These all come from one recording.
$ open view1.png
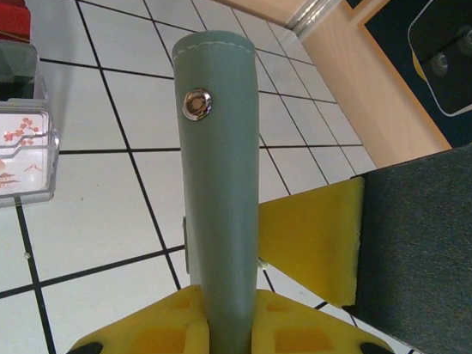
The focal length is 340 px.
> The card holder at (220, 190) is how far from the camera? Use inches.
2.7
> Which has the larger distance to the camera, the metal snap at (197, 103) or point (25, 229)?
point (25, 229)
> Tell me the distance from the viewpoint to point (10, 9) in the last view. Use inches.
8.4
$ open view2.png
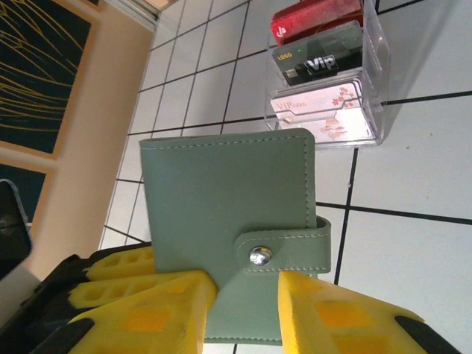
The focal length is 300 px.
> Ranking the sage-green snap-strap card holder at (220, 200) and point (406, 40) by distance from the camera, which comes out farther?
point (406, 40)
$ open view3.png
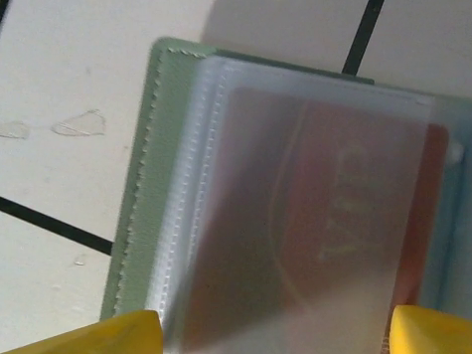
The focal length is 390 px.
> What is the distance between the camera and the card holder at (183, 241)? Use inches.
4.0
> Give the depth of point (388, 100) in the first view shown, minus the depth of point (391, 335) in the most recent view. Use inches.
23.5
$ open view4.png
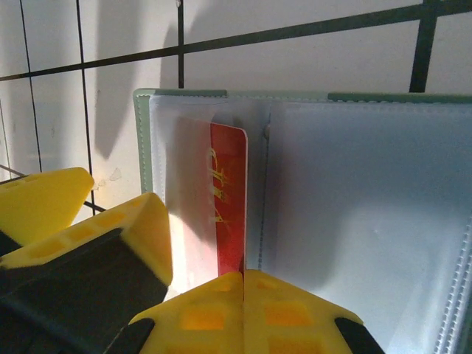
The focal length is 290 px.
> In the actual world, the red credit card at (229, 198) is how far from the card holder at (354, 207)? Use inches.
1.6
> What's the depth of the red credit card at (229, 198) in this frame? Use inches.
3.8
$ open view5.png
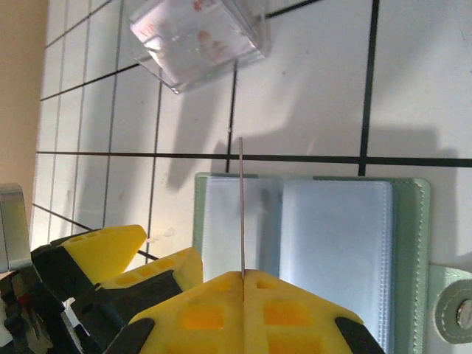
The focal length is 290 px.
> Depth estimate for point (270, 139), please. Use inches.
7.8
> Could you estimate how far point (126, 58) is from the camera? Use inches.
13.3
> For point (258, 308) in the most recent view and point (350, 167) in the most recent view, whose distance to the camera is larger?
point (350, 167) in the most recent view
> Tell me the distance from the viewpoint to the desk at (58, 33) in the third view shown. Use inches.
4.6
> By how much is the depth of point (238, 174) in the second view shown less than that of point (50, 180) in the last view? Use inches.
14.7
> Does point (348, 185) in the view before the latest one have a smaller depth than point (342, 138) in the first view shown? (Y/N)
Y.
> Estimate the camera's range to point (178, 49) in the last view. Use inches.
8.7
